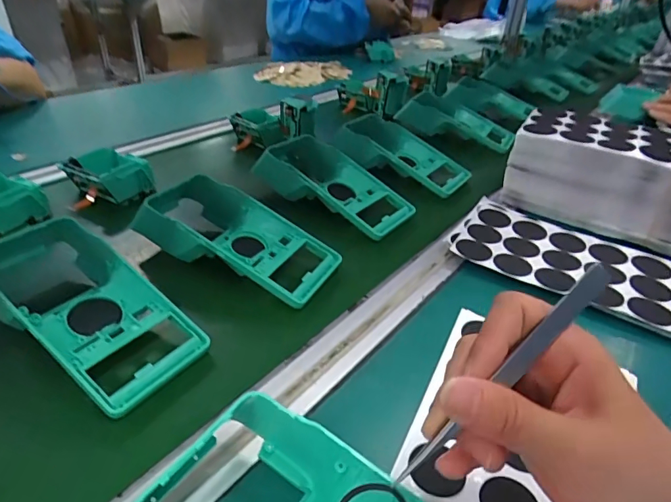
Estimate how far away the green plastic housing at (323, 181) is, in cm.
52.1
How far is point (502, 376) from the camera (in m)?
0.18
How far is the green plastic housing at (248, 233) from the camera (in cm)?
41.5
